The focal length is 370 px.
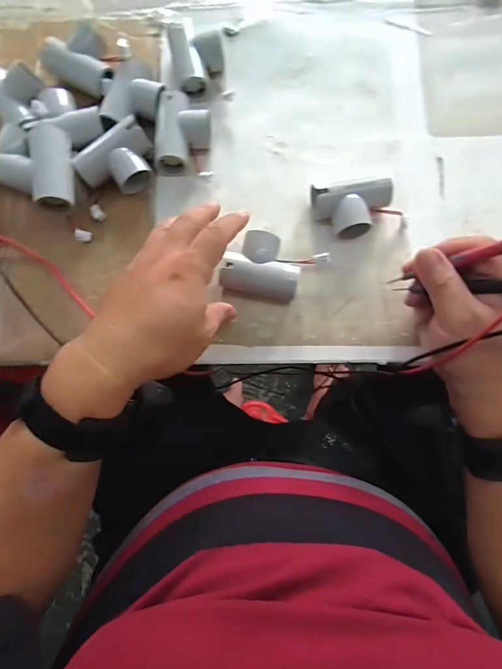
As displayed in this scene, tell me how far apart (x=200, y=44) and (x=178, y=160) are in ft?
0.426

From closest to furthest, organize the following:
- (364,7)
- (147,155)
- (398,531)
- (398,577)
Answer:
1. (398,577)
2. (398,531)
3. (147,155)
4. (364,7)

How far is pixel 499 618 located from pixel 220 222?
39.1 cm

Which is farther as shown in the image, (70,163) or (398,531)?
(70,163)

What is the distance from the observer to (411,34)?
0.418 m

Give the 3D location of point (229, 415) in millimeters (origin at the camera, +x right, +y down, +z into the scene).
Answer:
(-32, 116, 530)

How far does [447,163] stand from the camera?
388 mm

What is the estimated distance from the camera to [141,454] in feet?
1.561

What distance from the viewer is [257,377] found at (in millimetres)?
1104

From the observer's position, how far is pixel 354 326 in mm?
357

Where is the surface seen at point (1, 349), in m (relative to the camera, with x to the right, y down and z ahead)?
(-0.244, 0.014, 0.359)

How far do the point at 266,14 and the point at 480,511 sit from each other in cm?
55.9

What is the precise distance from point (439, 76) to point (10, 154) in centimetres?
46.3

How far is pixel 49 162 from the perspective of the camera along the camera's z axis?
13.40 inches

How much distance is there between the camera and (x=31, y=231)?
0.382 metres

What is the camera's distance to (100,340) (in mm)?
254

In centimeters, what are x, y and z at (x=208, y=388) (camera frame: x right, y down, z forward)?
(-6.0, 7.7, 51.8)

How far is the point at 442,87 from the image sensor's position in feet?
1.339

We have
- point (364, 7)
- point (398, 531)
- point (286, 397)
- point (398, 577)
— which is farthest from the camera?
point (286, 397)

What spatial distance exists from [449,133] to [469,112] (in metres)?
0.037

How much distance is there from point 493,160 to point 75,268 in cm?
45.5

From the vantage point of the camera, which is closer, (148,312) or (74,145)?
(148,312)

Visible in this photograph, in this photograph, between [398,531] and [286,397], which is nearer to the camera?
[398,531]
